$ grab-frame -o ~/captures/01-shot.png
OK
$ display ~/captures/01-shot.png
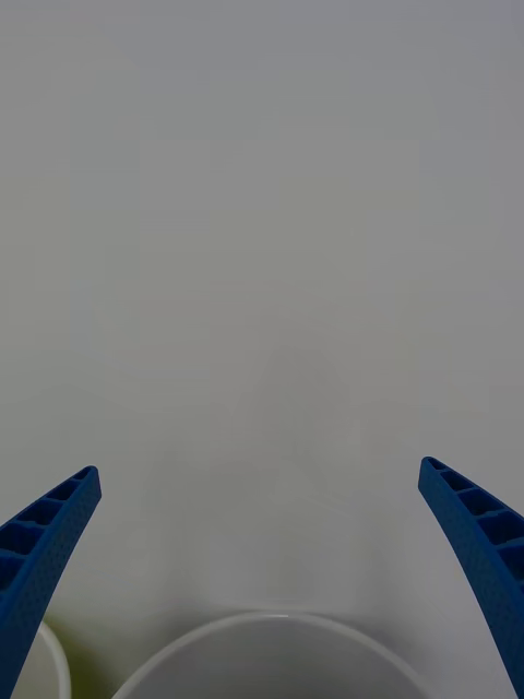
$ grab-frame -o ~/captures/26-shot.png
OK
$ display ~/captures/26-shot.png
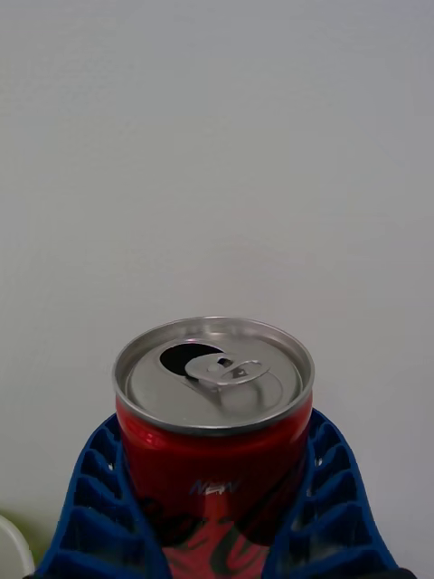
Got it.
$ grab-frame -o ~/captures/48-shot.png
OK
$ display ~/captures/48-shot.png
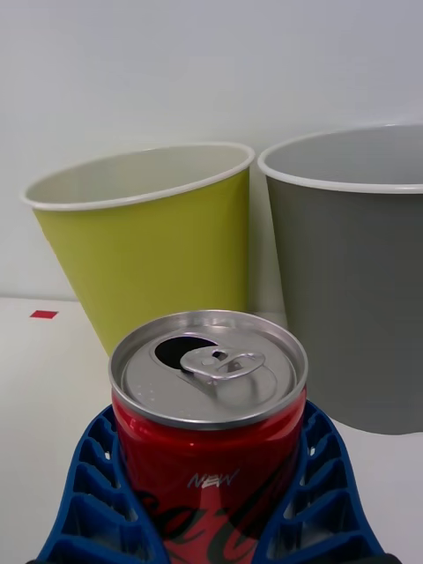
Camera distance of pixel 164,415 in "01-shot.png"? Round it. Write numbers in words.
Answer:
Twenty-seven centimetres
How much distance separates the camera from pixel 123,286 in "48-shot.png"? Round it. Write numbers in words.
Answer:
Twenty-eight centimetres
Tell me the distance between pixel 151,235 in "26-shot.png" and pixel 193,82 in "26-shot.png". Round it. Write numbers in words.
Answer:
Eight centimetres
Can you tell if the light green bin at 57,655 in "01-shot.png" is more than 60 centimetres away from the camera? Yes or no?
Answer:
No
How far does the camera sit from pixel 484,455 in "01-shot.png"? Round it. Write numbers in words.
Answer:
Twenty-six centimetres
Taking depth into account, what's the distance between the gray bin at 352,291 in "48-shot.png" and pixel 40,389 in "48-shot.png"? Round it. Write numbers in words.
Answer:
Thirty-seven centimetres
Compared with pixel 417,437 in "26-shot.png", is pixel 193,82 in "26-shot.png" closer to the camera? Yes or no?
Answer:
Yes
